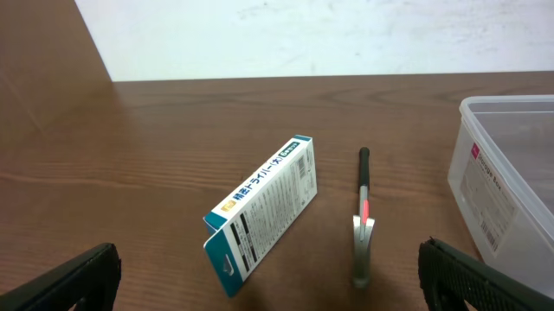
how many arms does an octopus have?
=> An octopus has eight arms.
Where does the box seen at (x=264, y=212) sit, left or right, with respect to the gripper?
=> left
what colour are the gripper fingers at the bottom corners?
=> They're black.
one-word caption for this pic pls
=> Tabletop
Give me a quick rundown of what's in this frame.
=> A brown wood-grain surface holds a white and teal printed carton, a slim tool-like item with a black end, and part of a pale plastic bin at the right edge. Dark gripper fingers poke in at the lower left and lower right. Behind the surface is a plain white area.
